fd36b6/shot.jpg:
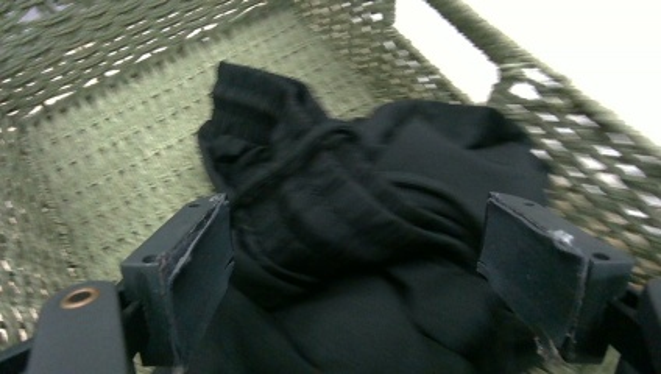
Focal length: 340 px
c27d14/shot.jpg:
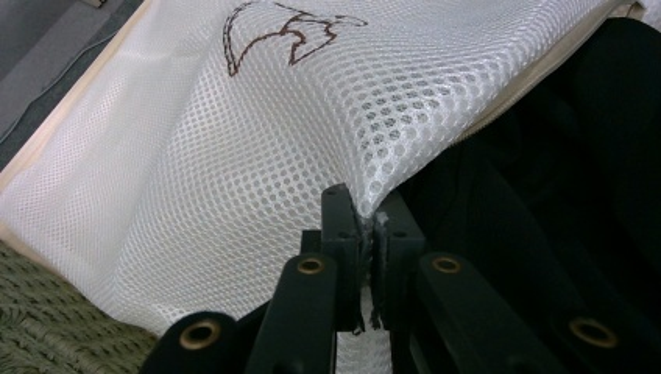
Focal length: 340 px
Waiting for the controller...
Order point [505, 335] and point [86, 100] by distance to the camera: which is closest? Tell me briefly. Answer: Point [505, 335] is nearer the lens.
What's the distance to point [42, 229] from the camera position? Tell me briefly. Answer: Approximately 293 millimetres.
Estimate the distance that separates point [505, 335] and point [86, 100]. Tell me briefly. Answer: Best guess: 405 millimetres.
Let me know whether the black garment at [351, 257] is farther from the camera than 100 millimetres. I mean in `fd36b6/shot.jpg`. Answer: Yep
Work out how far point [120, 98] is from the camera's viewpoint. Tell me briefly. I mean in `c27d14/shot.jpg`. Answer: 327 millimetres from the camera.
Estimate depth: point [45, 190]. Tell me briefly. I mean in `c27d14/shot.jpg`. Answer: About 305 millimetres.
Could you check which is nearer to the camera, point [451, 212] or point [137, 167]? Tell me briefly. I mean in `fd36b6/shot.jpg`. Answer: It looks like point [451, 212] is nearer.
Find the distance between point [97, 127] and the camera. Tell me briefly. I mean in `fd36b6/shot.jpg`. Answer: Roughly 262 millimetres.
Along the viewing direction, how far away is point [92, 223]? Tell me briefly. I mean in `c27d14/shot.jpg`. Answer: I'd estimate 288 millimetres.
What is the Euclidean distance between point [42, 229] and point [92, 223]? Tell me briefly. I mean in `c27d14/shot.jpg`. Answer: Straight line: 48 millimetres.
